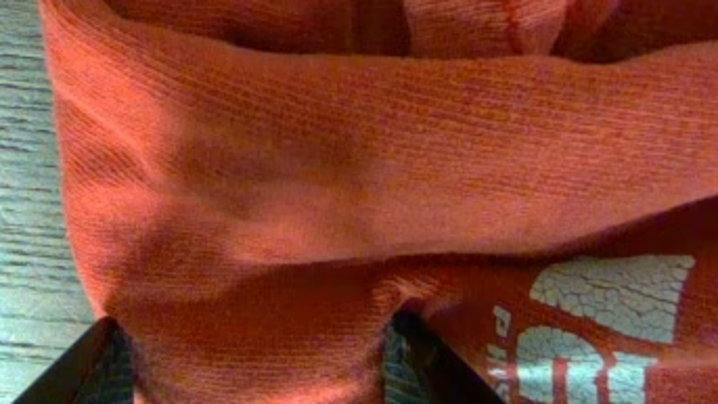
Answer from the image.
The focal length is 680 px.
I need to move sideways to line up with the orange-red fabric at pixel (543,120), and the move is 30mm to the right.
